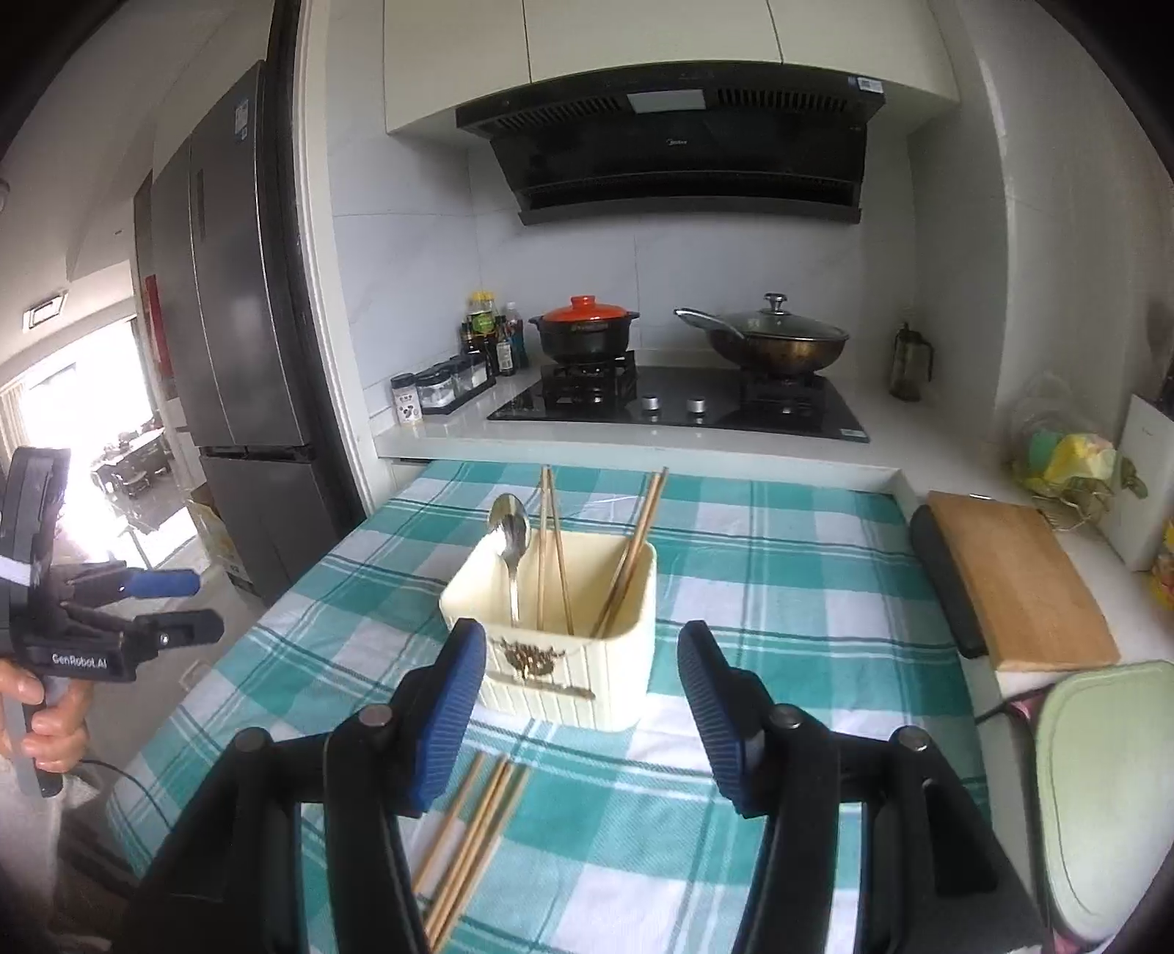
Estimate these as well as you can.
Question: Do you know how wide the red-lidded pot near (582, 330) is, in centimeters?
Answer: 20.4 centimeters

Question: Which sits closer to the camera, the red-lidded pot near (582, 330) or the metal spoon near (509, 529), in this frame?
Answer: The metal spoon

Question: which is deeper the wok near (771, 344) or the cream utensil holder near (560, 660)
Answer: The wok

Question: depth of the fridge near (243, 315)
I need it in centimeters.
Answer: 80.6 centimeters

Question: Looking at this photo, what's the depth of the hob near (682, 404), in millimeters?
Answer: 886 millimeters

